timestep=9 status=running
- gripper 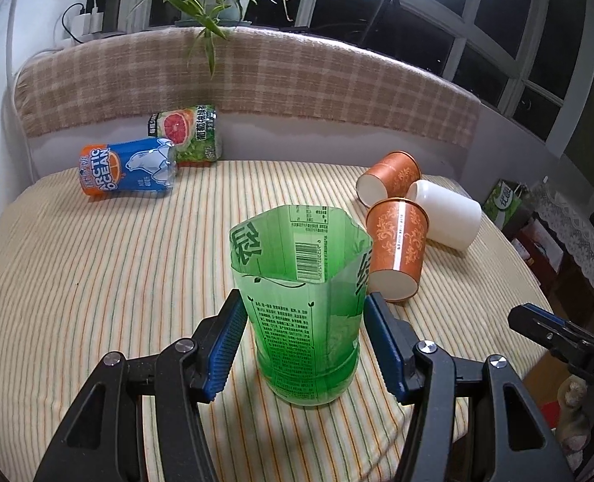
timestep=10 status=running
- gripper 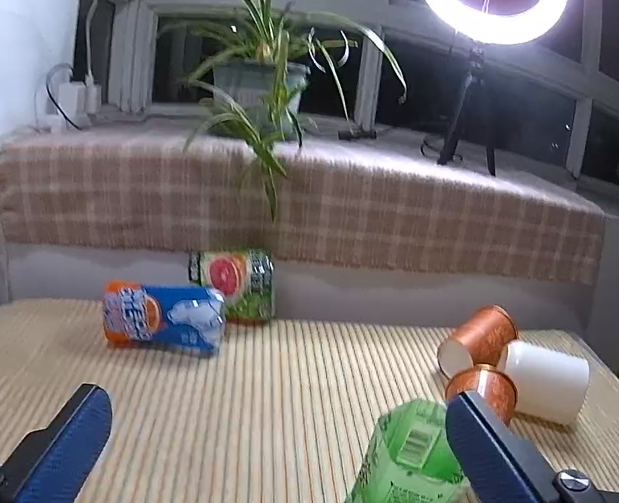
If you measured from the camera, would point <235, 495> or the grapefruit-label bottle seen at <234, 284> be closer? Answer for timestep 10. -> Point <235, 495>.
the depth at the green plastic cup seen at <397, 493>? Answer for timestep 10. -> Around 16.8 cm.
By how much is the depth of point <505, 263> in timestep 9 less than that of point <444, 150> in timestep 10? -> 26.8 cm.
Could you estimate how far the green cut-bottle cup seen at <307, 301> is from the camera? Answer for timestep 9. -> Around 8.7 cm.
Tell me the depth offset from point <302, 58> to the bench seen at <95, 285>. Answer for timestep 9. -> Around -12.2 cm.
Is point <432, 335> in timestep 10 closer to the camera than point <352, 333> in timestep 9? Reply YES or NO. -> NO.
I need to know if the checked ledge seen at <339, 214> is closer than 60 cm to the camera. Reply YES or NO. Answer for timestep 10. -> YES.
